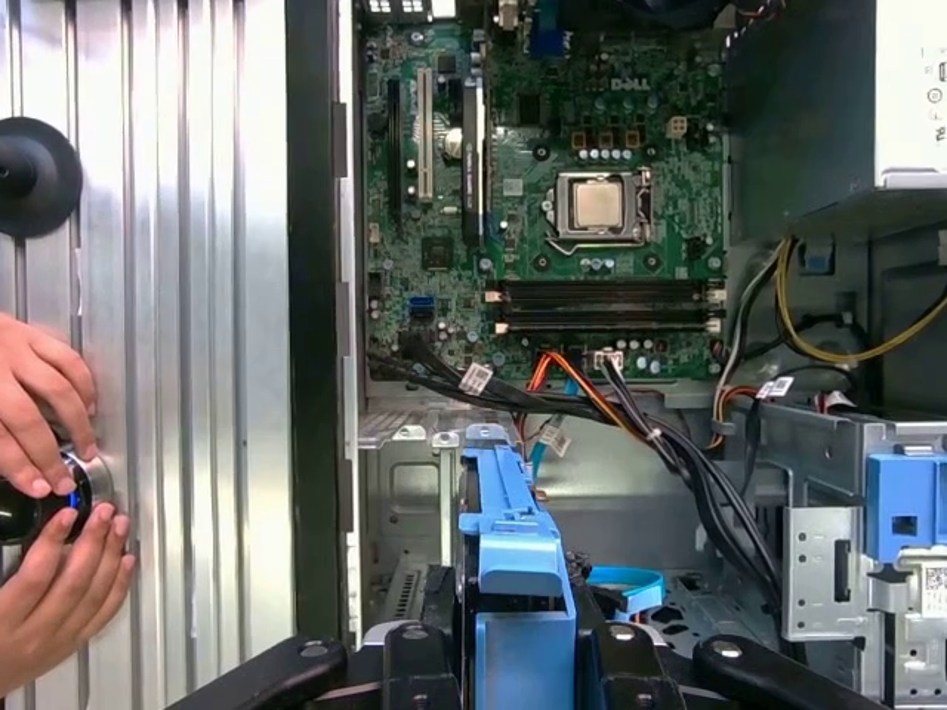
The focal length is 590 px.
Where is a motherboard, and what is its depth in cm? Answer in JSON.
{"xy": [543, 173], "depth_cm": 39.7}
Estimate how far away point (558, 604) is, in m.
0.123
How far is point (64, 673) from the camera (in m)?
0.430
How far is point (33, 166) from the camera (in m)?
0.403
